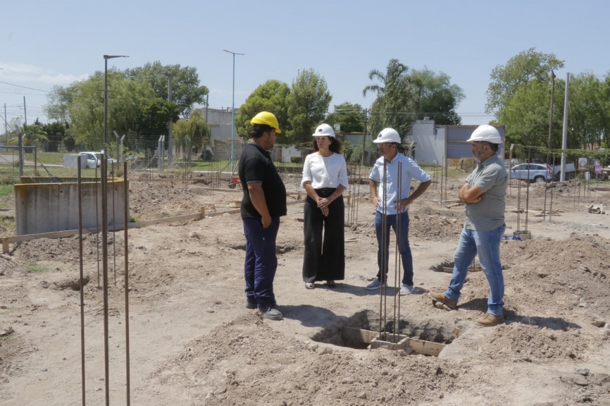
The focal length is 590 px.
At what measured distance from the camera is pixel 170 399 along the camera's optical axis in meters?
3.91

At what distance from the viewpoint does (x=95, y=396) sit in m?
3.98

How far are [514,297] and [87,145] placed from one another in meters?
39.2

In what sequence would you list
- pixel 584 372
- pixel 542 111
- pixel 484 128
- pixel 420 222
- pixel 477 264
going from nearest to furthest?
pixel 584 372, pixel 484 128, pixel 477 264, pixel 420 222, pixel 542 111

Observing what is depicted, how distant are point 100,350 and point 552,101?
33.2 metres

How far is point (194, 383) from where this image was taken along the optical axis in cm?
414

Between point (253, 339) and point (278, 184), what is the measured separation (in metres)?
1.52

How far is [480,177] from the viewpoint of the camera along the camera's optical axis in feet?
17.1

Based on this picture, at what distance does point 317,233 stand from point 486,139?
88.6 inches

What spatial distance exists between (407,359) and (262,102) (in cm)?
3617

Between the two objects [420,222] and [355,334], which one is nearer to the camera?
[355,334]

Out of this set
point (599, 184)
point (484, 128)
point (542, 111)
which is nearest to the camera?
point (484, 128)

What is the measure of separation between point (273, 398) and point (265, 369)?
1.36 feet

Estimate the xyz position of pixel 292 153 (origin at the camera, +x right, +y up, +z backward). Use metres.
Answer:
(-1.12, 4.30, -51.97)

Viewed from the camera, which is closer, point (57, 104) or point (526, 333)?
point (526, 333)

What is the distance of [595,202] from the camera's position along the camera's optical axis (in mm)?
21922

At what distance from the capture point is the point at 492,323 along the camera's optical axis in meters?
5.30

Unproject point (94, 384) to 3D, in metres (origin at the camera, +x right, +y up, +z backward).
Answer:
(-1.48, -1.28, -4.17)

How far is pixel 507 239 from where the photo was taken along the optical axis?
35.5 ft

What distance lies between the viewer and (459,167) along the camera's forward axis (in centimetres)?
4191

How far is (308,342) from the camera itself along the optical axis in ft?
15.8

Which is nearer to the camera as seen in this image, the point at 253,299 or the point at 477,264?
the point at 253,299

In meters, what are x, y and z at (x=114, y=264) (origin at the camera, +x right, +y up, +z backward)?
(-2.08, -0.67, -6.49)
